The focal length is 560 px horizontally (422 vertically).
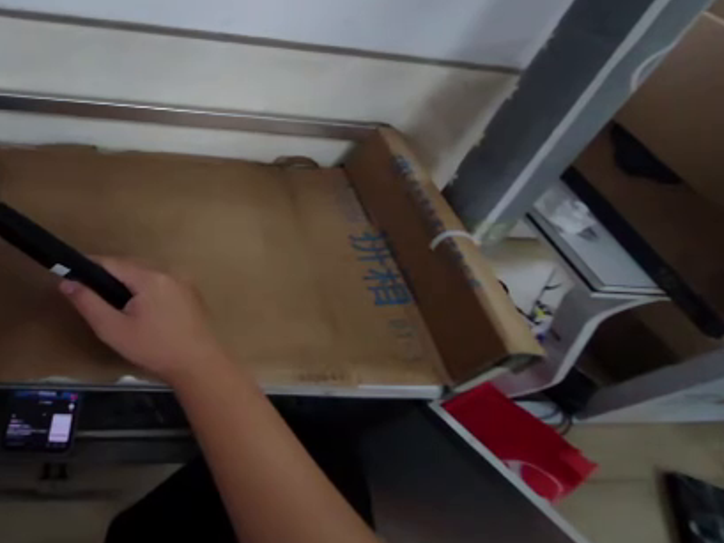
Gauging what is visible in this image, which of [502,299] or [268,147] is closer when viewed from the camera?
[502,299]

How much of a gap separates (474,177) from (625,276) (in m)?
0.21

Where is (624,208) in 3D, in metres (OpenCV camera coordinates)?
(0.258, -0.096, 0.693)

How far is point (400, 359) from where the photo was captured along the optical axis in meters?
0.53

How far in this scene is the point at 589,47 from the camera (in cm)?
45.0

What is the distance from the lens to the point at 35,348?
15.86 inches

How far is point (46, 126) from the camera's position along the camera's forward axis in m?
0.54

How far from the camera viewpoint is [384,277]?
0.58 meters

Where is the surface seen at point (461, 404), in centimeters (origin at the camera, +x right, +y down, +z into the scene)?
(12.2, 24.1, 99.5)

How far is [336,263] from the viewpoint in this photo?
1.881ft

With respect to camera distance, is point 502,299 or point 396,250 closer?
point 502,299

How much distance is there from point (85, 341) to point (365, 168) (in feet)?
1.24

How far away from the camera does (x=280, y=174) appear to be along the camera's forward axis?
2.108 ft

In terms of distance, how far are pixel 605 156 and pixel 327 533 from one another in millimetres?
568

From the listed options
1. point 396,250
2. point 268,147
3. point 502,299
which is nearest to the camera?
point 502,299

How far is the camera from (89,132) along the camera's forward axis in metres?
0.56

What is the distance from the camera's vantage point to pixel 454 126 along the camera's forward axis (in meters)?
0.70

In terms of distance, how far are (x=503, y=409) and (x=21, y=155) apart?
841 mm

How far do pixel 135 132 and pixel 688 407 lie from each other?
1.40m

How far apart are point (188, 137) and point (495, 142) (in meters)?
0.32

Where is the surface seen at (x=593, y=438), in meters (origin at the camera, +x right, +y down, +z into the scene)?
(0.415, 0.408, 1.472)

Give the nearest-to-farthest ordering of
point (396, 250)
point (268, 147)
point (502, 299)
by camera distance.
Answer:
point (502, 299), point (396, 250), point (268, 147)
